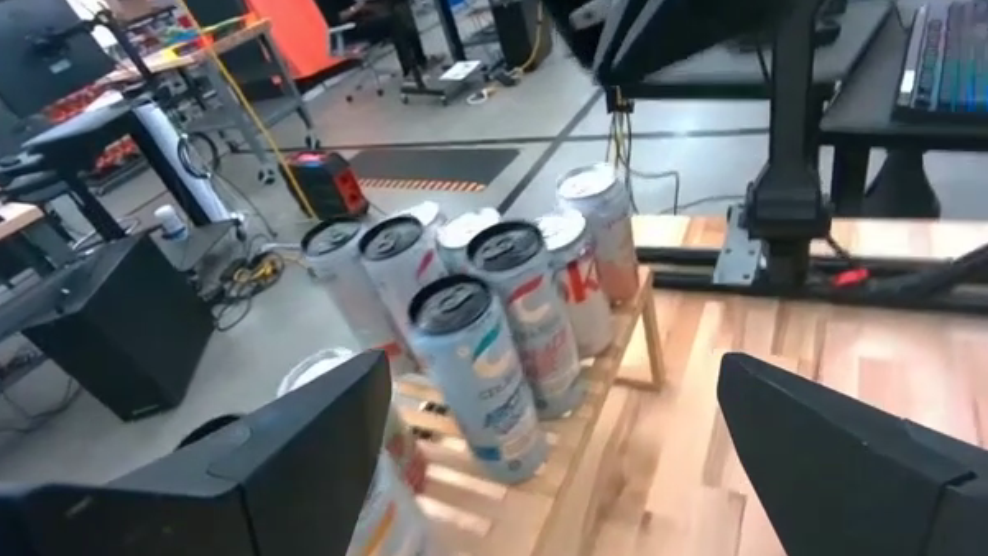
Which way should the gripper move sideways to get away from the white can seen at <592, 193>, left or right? Left.
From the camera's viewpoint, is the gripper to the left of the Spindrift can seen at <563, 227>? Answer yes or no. Yes.
